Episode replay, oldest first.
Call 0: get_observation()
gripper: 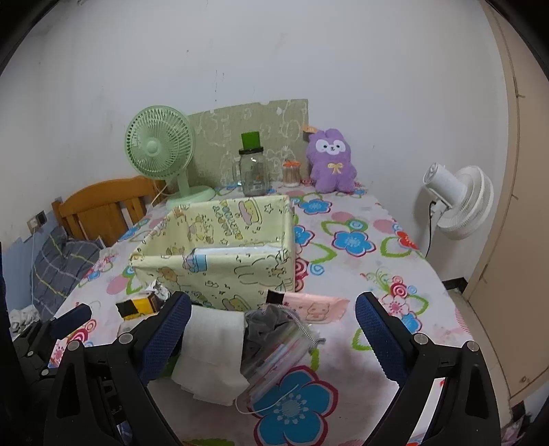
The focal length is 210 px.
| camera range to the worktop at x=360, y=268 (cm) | 30.5 |
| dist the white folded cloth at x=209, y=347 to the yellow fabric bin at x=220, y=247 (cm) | 22.5 |
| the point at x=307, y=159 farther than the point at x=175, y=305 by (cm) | 52.5 |
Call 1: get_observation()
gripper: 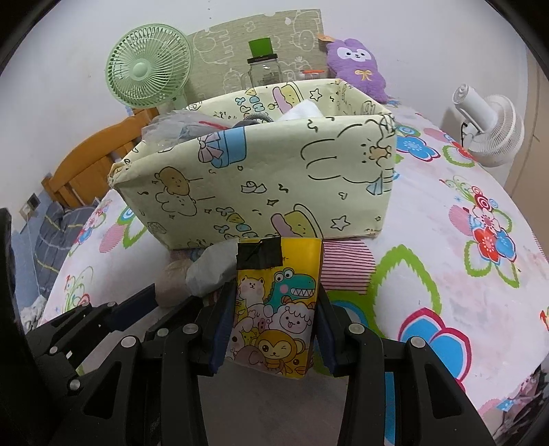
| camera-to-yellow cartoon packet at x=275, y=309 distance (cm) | 10.2 |
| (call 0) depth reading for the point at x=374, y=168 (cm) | 67.7 |
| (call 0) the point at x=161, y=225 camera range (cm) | 29.1 |
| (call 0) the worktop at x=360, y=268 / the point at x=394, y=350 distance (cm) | 25.5 |
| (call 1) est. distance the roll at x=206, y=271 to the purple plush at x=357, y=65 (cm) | 54.6 |
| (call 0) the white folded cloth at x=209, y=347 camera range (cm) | 16.1 |
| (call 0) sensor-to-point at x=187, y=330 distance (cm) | 17.8 |
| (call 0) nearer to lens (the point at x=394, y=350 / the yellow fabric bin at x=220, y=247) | point at x=394, y=350 |
